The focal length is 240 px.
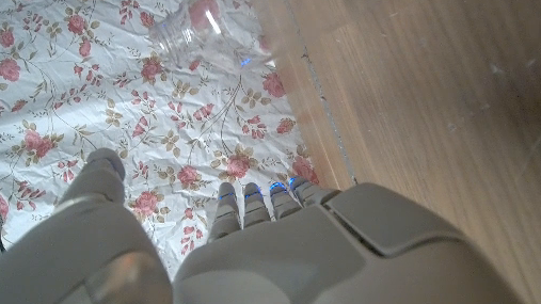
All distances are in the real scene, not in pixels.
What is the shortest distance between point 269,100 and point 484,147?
1.637 feet

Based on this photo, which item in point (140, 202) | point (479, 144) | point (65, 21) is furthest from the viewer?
point (65, 21)

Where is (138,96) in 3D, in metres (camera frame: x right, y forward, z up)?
(-0.342, 0.592, 0.131)

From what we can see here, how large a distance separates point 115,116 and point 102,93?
0.068 metres

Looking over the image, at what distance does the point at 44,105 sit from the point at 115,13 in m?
0.300

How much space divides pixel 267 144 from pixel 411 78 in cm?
43.6

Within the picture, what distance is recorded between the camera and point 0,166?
22.62 inches

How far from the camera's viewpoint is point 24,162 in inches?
22.62

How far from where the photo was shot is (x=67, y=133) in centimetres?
59.4

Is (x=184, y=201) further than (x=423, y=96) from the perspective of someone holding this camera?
Yes

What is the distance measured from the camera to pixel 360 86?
8.89 inches

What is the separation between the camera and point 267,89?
0.605m

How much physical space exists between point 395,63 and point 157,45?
624 millimetres

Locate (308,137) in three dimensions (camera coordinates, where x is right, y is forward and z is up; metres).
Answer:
(0.077, 0.511, 0.027)

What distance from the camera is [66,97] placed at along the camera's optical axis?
1.962 feet

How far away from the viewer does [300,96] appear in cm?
46.1

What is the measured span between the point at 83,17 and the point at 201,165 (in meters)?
0.491

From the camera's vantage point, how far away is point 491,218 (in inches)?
5.43

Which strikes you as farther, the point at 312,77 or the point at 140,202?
the point at 140,202

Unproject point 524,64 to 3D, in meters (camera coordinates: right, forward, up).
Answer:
(0.093, 0.100, 0.029)

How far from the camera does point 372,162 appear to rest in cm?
25.5

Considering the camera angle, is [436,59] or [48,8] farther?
[48,8]

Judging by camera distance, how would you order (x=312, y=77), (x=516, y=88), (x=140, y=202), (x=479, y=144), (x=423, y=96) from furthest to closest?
(x=140, y=202)
(x=312, y=77)
(x=423, y=96)
(x=479, y=144)
(x=516, y=88)
